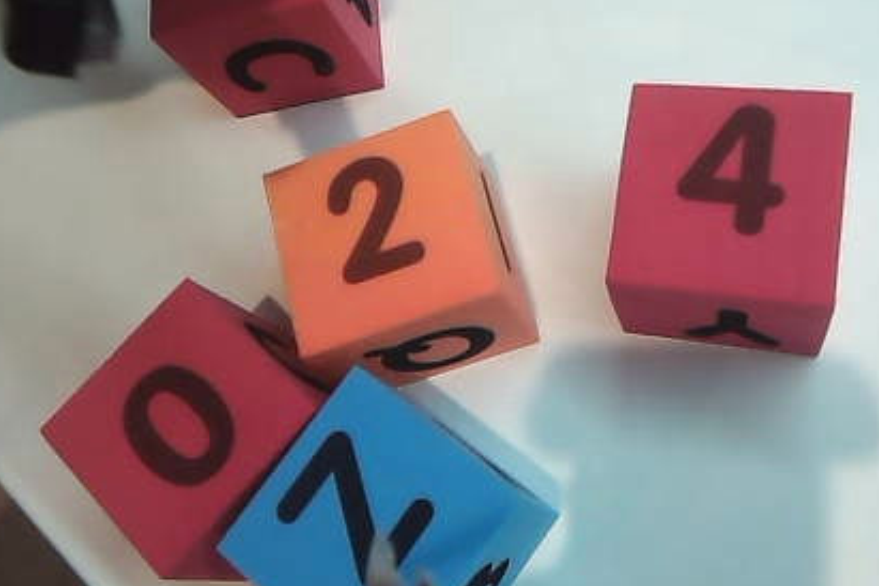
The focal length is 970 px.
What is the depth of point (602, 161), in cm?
28.2
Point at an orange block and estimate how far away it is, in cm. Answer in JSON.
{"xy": [405, 285], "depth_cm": 22.7}
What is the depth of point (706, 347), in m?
0.26
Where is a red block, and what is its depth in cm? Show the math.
Position in the image: (172, 435)
Endpoints: (117, 523), (279, 361)
Size in the image = sqrt((279 - 117)^2 + (523 - 361)^2) = 229 px
True size: about 5.2 cm
Depth = focal length * true size / size in the image = 970 * 5.2 / 229 = 22.0 cm
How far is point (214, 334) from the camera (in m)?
0.23
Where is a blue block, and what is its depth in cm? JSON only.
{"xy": [371, 469], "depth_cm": 21.4}
